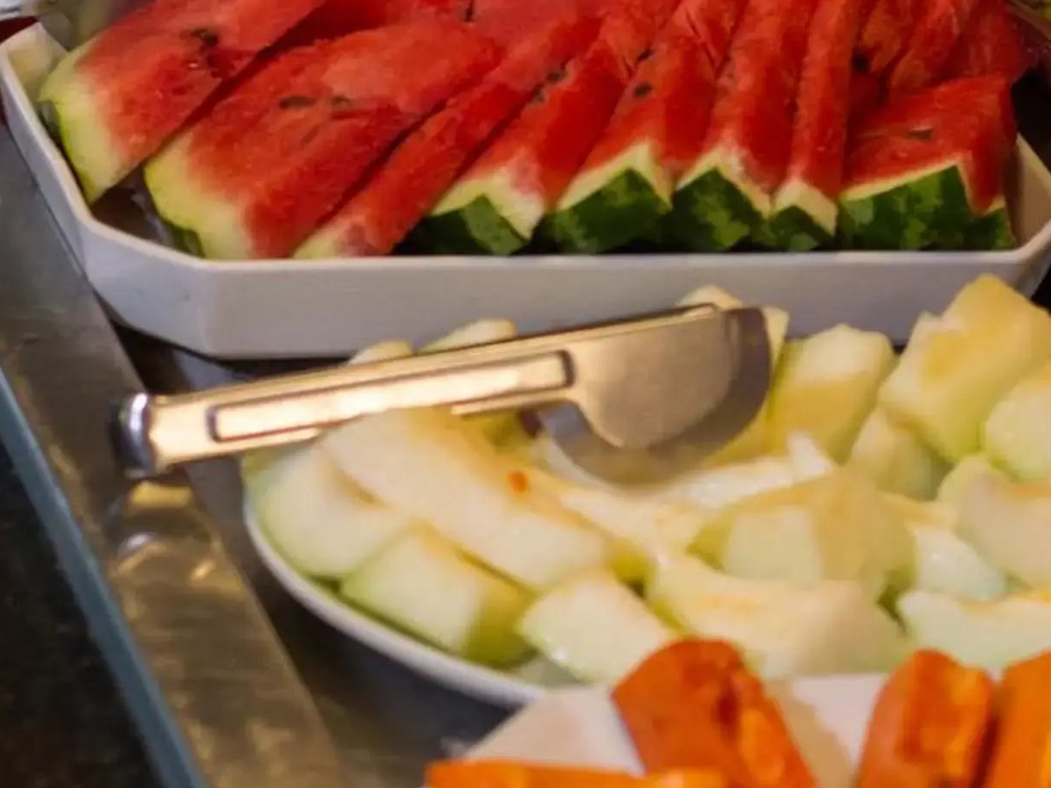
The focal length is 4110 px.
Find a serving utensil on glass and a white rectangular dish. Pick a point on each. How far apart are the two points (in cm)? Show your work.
Serving utensil on glass: pixel (557, 371), depth ≈ 121.9 cm
White rectangular dish: pixel (477, 286), depth ≈ 128.4 cm
Offset across the image ≈ 3.8 cm
Depth offset = 128.4 - 121.9 = 6.5 cm
Distance = sqrt(offset across the image^2 + depth offset^2) = sqrt(3.8^2 + 6.5^2) = 7.5 cm
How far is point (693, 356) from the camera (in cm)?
123.8
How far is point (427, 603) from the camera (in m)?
1.17
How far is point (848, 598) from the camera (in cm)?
116.5
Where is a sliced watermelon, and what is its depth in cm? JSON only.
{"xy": [307, 133], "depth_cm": 128.7}
